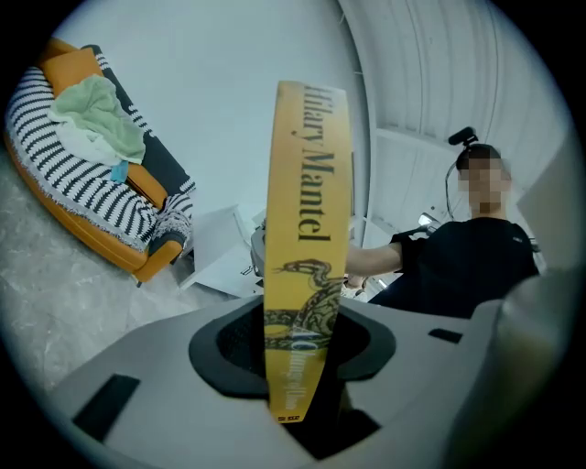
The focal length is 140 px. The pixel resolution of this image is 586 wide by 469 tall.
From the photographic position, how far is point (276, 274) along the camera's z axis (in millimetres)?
69

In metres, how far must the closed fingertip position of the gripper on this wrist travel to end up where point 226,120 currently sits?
1.225

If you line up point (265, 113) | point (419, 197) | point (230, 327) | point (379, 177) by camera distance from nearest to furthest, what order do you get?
point (230, 327) → point (265, 113) → point (419, 197) → point (379, 177)

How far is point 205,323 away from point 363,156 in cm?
230.0

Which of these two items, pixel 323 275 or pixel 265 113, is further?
pixel 265 113

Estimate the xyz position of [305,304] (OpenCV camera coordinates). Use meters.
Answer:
(0.008, 0.042, 0.073)

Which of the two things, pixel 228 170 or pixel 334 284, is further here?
pixel 228 170

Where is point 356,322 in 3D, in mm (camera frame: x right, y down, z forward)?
(35, 50, 63)

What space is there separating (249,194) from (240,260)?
62.2cm

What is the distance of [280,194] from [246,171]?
1.241 meters

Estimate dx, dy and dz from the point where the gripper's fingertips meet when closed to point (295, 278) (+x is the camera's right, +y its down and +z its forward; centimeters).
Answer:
(-0.6, -2.8, -3.8)

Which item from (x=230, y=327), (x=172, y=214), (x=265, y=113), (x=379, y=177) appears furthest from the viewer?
(x=379, y=177)

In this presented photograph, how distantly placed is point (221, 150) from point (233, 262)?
2.957 ft

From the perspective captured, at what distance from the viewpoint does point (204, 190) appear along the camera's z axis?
1027 millimetres

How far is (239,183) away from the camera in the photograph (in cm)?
116.0

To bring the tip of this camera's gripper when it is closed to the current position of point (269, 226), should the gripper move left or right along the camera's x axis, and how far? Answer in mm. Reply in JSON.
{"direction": "left", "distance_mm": 19}

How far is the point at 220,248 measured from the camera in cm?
101.8

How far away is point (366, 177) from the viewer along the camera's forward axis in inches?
79.91

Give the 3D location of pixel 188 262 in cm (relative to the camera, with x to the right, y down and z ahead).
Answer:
(-107.6, 33.1, 122.1)

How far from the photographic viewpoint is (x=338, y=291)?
72mm

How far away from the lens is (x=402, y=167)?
4.810 ft

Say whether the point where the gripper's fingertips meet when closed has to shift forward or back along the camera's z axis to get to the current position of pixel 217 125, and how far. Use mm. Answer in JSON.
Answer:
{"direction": "forward", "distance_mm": 689}

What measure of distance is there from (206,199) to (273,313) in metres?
1.284

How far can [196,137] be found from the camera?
2.537 feet

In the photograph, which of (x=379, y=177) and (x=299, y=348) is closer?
(x=299, y=348)

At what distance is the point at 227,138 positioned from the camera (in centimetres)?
89.7

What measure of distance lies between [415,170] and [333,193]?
2116 millimetres
